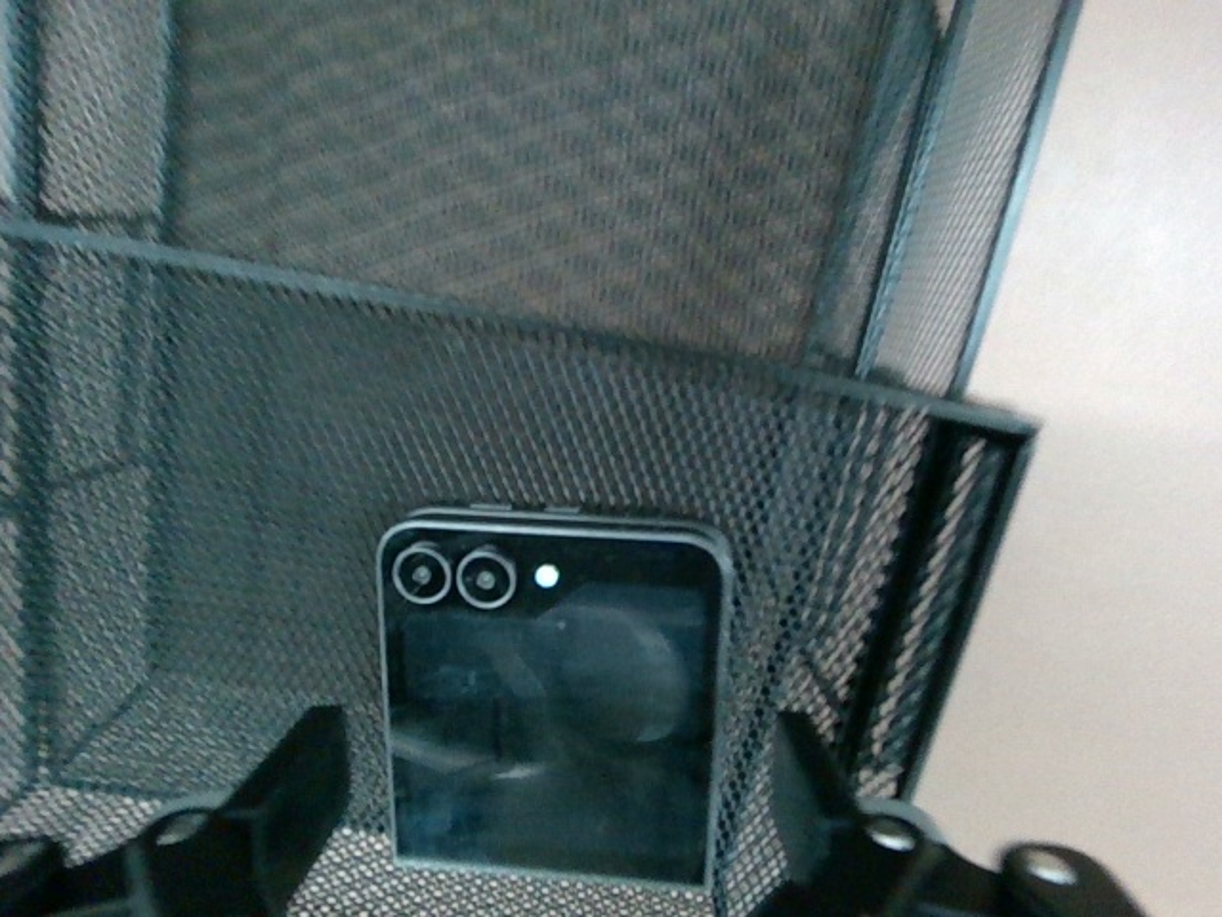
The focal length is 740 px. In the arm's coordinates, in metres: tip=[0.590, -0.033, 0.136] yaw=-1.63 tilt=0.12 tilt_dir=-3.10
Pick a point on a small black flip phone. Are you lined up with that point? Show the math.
Small black flip phone: pixel (554, 696)
Where the gripper would land: (567, 730)
Error right in the image ≈ -0.002 m
Error up in the image ≈ 0.010 m
Image right, in the arm's axes = (cos(yaw), sin(yaw)) = (cos(-1.63), sin(-1.63)) = (-0.059, -0.998)
Image up, in the arm's axes = (-sin(yaw), cos(yaw)) = (0.998, -0.059)
Move = error right × image right + error up × image up = -0.002 × (-0.059, -0.998) + 0.010 × (0.998, -0.059) = (0.010, 0.001) m
New position = tip + move = (0.590, -0.033) + (0.010, 0.001) = (0.600, -0.032) m
Length of the move = √(0.010² + 0.001²) = 0.010 m
Lined up (within 0.02 m)? 0.010 < 0.02, so yes
